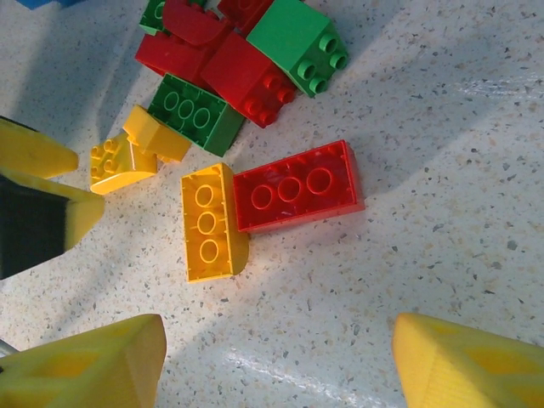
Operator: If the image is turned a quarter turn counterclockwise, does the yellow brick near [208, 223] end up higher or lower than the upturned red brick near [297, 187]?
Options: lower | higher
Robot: lower
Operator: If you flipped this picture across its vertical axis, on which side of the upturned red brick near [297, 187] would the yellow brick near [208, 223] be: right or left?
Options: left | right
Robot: right
